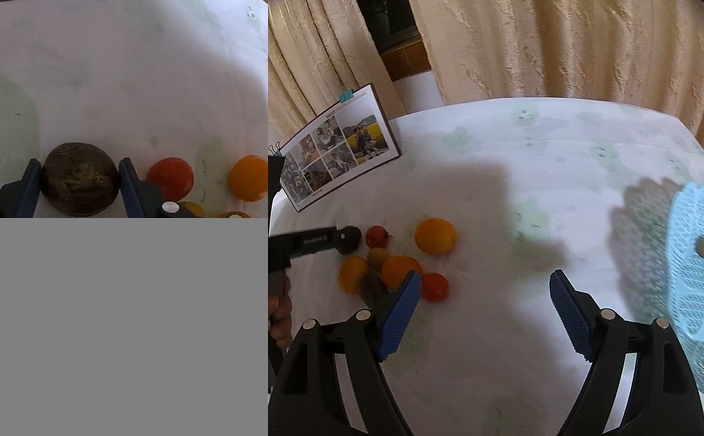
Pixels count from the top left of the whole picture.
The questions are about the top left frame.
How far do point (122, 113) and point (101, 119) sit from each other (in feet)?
0.052

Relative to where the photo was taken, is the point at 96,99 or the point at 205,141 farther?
the point at 205,141

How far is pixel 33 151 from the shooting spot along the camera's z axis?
0.394ft

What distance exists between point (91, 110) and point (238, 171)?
0.122 m

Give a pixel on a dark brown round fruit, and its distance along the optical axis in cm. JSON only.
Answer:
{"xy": [79, 179], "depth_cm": 10.4}

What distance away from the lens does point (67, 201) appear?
0.101 meters

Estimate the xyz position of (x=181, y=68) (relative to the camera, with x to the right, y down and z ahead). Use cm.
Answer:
(4.1, -3.4, 19.0)

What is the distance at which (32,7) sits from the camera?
15.5 cm

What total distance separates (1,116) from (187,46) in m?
0.168

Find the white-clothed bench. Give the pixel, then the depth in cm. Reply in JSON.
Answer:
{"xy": [119, 69], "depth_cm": 16.4}

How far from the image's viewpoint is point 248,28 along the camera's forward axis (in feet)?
0.909

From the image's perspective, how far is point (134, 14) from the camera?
0.633ft

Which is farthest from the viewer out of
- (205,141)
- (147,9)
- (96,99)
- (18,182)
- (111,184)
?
(147,9)

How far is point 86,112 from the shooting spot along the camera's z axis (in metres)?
0.142

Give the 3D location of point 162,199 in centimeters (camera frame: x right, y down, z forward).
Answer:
(1.3, 3.7, 8.9)

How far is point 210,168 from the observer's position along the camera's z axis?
0.168 meters

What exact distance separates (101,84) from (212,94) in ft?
0.334

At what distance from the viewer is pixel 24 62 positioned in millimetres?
136

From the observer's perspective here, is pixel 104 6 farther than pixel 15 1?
Yes
